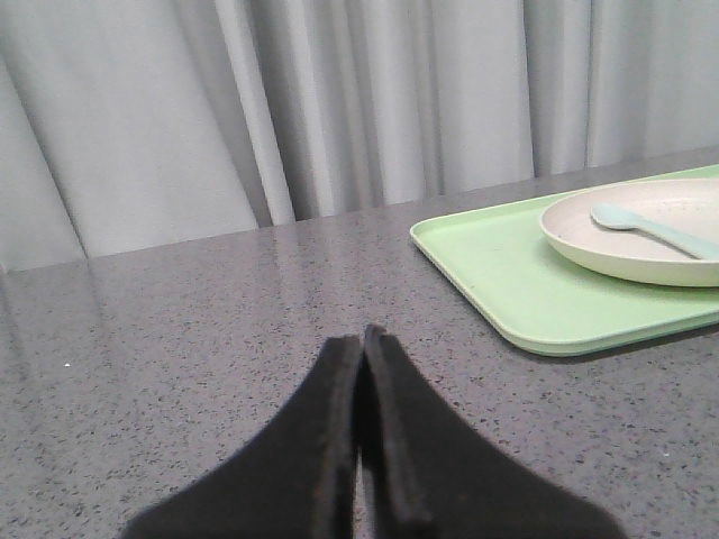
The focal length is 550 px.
Quick one: the spot at pixel (262, 480) or the spot at pixel (94, 512), which is farther out from the camera?
Answer:
spot at pixel (94, 512)
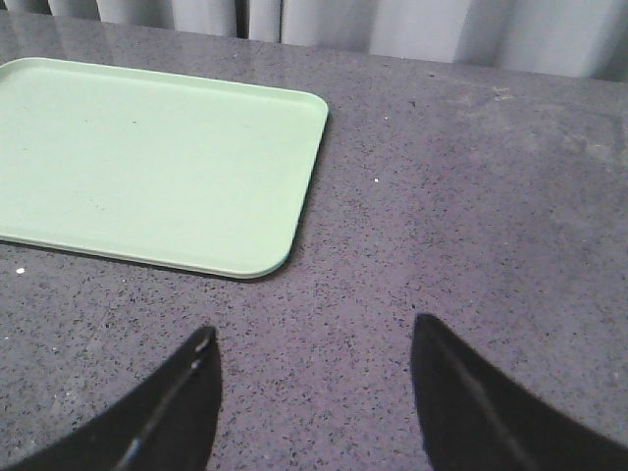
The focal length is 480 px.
Quick one: the spot at pixel (153, 261) or the spot at pixel (550, 124), which is farther out from the camera?
Answer:
spot at pixel (550, 124)
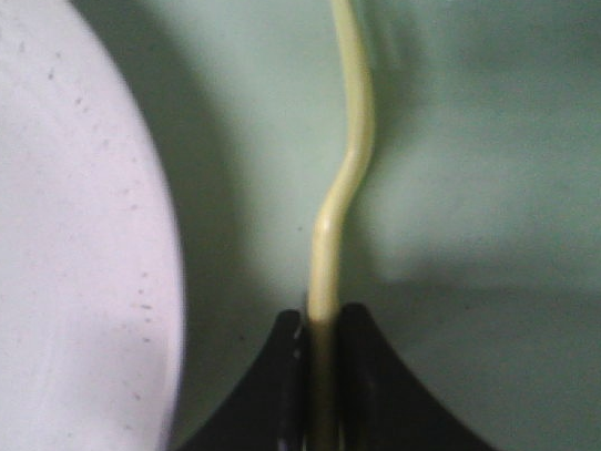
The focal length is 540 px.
Quick one: the spot at pixel (326, 442) or the spot at pixel (148, 145), which is farther out from the camera?
Answer:
spot at pixel (148, 145)
